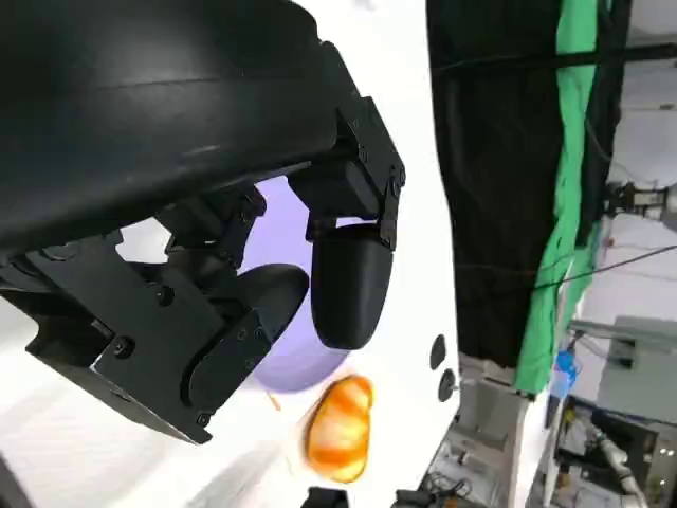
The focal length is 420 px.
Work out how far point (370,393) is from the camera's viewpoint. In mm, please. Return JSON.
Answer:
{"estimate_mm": 428}
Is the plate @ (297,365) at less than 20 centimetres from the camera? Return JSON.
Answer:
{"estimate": false}
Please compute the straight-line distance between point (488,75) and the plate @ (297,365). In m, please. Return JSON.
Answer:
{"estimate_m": 0.747}
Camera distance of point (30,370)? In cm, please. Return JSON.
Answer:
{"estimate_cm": 20.2}
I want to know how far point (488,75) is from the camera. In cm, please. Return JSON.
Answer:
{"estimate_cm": 84.2}
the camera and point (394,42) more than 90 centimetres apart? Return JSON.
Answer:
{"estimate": false}
